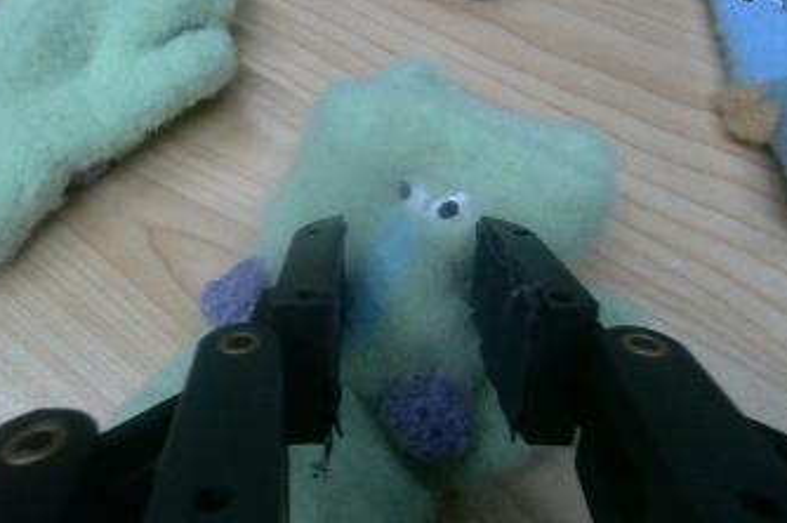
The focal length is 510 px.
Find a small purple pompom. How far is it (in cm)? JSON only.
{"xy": [425, 408], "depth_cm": 8.4}
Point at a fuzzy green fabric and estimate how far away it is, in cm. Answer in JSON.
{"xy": [97, 50], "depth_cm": 13.2}
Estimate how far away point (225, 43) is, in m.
0.134
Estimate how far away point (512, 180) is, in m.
0.094
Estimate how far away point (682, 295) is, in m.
0.117
